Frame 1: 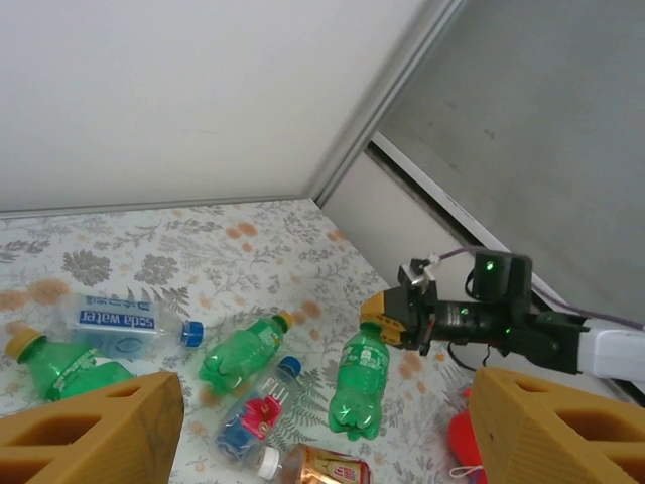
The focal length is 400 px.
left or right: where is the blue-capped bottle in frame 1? left
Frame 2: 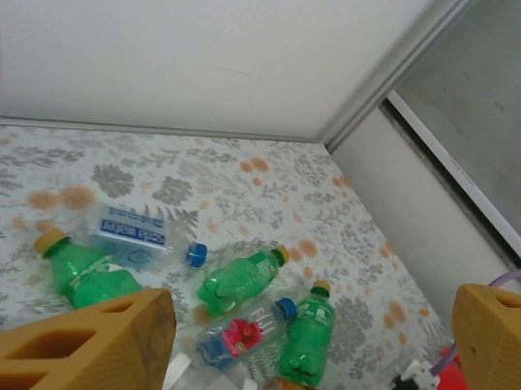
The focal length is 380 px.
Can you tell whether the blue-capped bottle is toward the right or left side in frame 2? left
